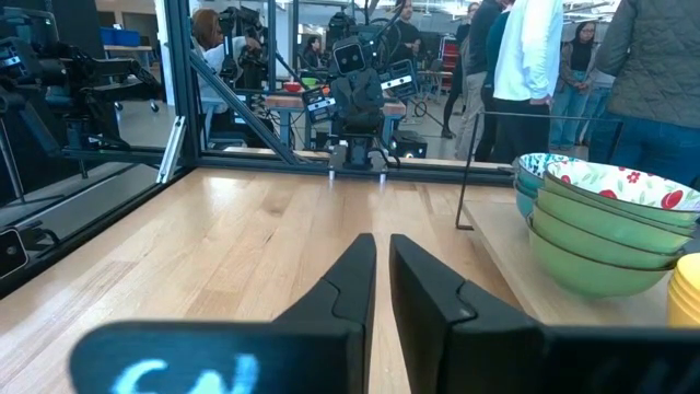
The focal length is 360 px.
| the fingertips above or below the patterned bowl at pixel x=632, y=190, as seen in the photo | below |
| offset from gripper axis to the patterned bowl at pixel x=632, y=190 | 26.7 cm right / 6.1 cm down |
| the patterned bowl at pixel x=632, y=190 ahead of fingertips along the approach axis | 23.0 cm |
